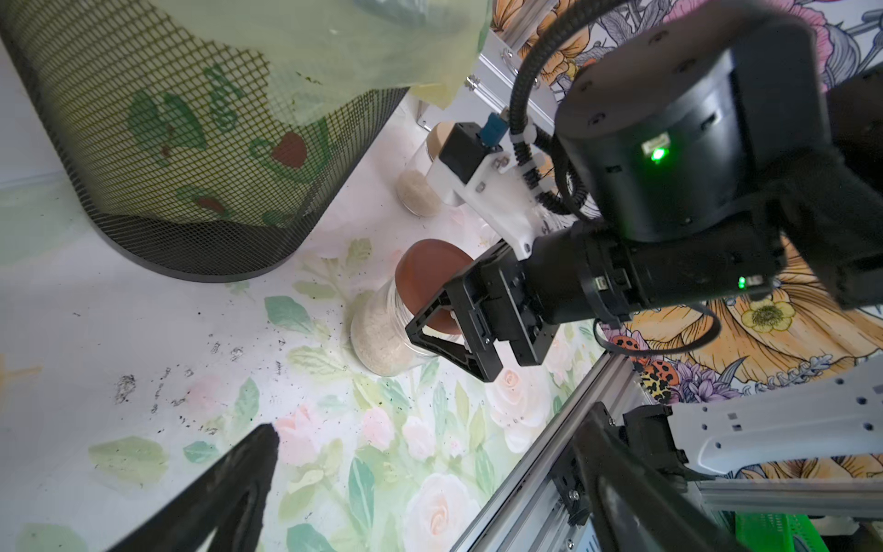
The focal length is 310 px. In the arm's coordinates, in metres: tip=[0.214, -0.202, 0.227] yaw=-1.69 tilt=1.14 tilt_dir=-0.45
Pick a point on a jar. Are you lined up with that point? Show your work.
Jar: at (387, 307)
Where the gripper would land if it went straight down: (274, 463)
Error right in the picture ~ 0.047 m
Error up in the picture ~ 0.108 m
Picture right, in the arm's axes = (cos(yaw), sin(yaw)) = (cos(-1.69), sin(-1.69)) = (-0.119, -0.993)
Picture up, in the arm's axes = (-sin(yaw), cos(yaw)) = (0.993, -0.119)
Move = error right * picture right + error up * picture up = 0.047 * (-0.119, -0.993) + 0.108 * (0.993, -0.119) = (0.102, -0.060) m
Goal = tip + move = (0.214, -0.202) + (0.102, -0.060) = (0.316, -0.262) m
Length of the move = sqrt(0.102**2 + (-0.060)**2) = 0.118 m
Lined up (within 0.02 m)? 0.118 >= 0.02, so no
